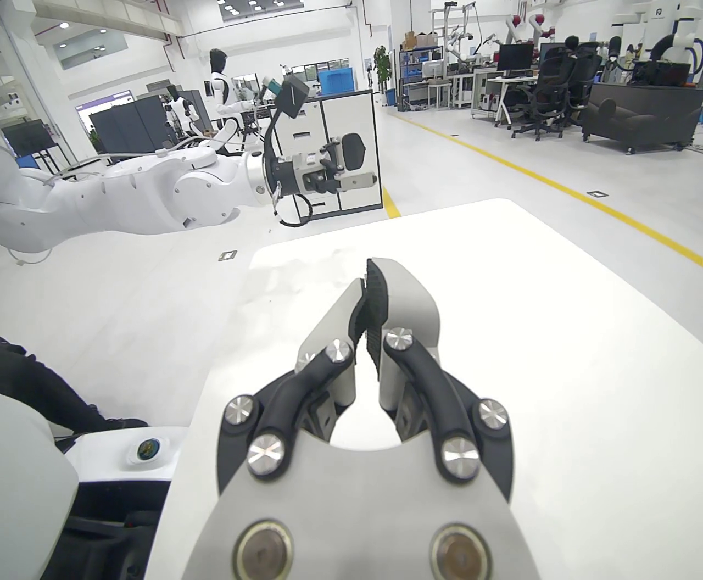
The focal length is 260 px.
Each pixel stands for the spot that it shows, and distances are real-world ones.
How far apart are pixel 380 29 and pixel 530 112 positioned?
12.086ft

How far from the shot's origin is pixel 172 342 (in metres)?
1.375

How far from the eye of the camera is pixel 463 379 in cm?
28.1

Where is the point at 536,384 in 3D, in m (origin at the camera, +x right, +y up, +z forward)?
(0.187, -0.111, 0.261)

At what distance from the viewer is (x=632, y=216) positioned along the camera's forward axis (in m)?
1.701

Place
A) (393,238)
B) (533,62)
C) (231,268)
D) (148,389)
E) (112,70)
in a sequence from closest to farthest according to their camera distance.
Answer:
1. (393,238)
2. (148,389)
3. (231,268)
4. (533,62)
5. (112,70)

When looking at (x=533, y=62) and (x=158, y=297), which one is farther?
(x=533, y=62)

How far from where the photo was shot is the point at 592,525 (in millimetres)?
167

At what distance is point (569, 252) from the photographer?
417mm

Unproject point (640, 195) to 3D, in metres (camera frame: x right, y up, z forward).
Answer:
(2.245, 0.629, 1.911)

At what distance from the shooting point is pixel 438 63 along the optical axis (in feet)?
15.530

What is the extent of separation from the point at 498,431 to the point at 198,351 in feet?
5.035

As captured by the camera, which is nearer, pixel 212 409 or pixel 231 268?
pixel 212 409

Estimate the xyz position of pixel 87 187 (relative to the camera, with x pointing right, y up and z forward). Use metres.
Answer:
(-0.373, 0.123, 0.333)

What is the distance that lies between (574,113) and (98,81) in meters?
8.421

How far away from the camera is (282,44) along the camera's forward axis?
5090 mm

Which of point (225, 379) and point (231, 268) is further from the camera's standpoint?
point (231, 268)

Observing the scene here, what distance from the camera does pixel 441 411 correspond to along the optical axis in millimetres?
64

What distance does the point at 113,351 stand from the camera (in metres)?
1.367

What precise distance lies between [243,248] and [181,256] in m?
0.589

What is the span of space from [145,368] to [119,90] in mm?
6620

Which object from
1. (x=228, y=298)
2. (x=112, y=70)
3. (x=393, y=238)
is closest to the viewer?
(x=393, y=238)

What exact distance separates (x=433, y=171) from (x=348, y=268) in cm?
290.3
